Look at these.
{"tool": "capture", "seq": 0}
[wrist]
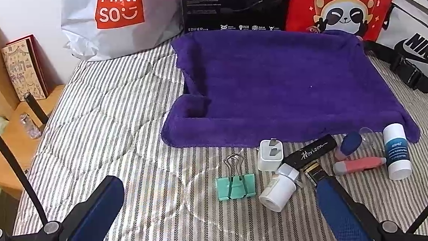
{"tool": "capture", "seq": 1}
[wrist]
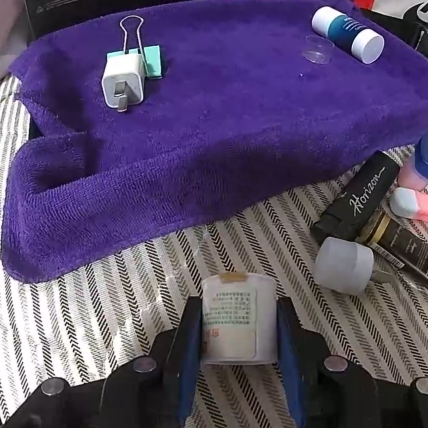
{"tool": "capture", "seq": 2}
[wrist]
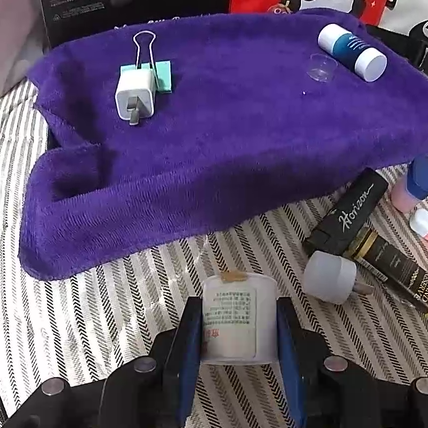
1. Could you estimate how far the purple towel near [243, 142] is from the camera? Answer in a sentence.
The depth is 0.20 m.
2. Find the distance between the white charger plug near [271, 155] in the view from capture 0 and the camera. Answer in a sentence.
Its depth is about 0.25 m.
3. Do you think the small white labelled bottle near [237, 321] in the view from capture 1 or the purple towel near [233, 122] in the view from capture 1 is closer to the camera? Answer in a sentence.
That would be the small white labelled bottle.
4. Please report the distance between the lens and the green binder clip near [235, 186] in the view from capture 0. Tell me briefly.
About 0.24 m from the camera.
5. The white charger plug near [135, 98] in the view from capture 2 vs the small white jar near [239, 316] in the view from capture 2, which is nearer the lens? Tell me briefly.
The small white jar.
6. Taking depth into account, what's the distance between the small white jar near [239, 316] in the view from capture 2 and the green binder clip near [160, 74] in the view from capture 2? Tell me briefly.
~0.20 m
